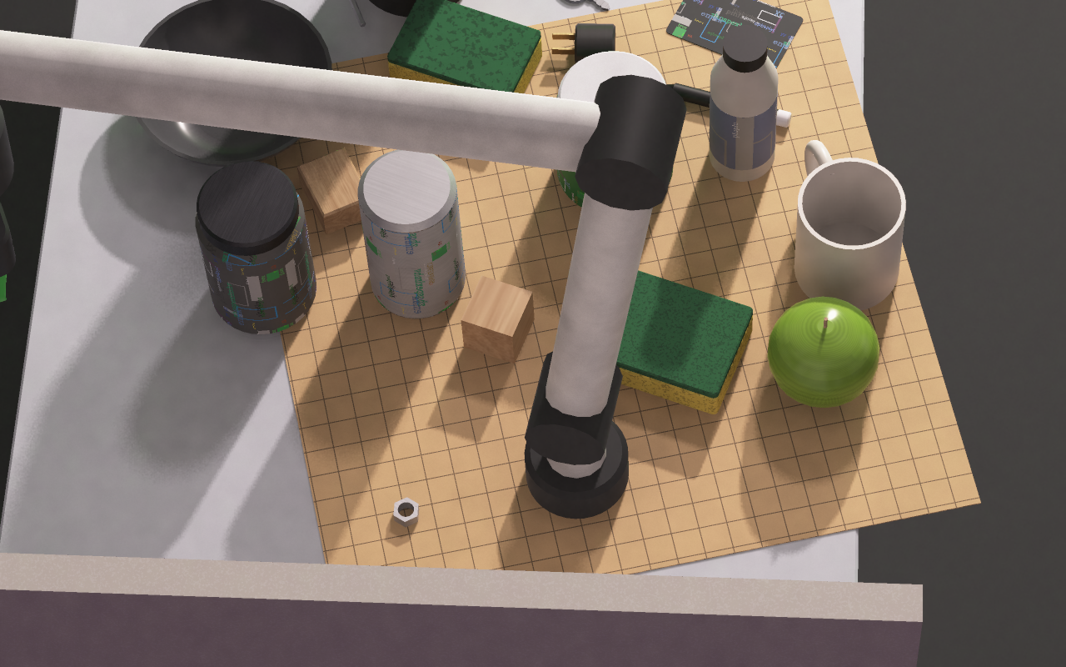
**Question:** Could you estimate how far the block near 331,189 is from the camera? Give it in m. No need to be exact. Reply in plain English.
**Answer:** That's 2.5 meters.

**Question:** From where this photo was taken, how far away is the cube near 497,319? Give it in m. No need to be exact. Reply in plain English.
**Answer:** Depth: 2.4 meters.

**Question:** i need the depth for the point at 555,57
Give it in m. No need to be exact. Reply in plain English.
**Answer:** The depth is 2.6 meters.

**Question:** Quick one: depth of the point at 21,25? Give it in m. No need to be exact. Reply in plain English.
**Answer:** Roughly 3.6 meters.

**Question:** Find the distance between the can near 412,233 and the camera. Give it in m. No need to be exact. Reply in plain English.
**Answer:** The camera is 2.4 meters from the can near 412,233.

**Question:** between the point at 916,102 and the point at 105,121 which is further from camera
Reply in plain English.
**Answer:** The point at 916,102 is the more distant one.

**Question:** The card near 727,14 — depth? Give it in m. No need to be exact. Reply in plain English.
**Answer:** Close to 2.6 meters.

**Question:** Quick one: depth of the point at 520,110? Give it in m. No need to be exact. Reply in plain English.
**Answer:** Close to 2.0 meters.

